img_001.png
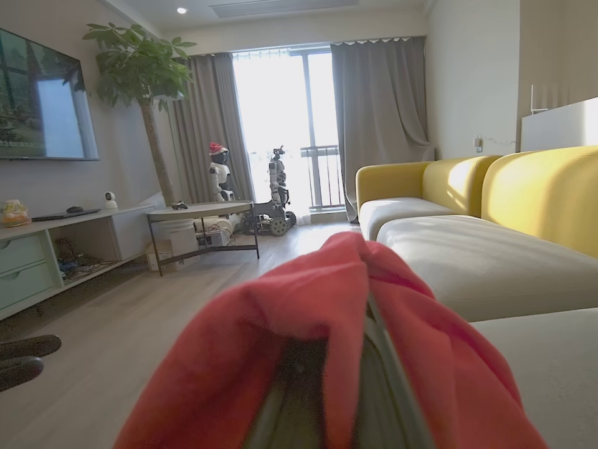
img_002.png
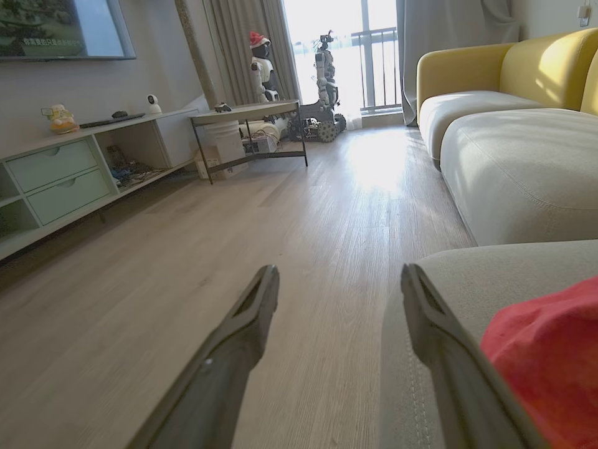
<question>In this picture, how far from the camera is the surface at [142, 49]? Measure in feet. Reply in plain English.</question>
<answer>The depth of the surface at [142, 49] is 8.1 ft.</answer>
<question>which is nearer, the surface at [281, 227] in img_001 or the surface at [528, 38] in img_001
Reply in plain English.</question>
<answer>Between the surface at [281, 227] in img_001 and the surface at [528, 38] in img_001, the one closer to the camera is the surface at [528, 38] in img_001.</answer>
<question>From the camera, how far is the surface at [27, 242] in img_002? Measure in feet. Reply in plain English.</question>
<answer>The surface at [27, 242] in img_002 has a depth from the camera of 4.7 ft.</answer>
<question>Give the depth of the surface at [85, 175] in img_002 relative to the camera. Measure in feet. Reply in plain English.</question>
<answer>The z-distance from the camera to the surface at [85, 175] in img_002 is 5.5 ft.</answer>
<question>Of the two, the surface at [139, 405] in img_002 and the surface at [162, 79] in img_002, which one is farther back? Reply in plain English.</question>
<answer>Between the surface at [139, 405] in img_002 and the surface at [162, 79] in img_002, the more distant from the lens is the surface at [162, 79] in img_002.</answer>
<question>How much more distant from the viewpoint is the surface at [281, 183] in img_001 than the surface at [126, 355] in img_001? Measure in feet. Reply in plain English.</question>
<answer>From the camera, the surface at [281, 183] in img_001 is more distant than the surface at [126, 355] in img_001 by 7.3 ft.</answer>
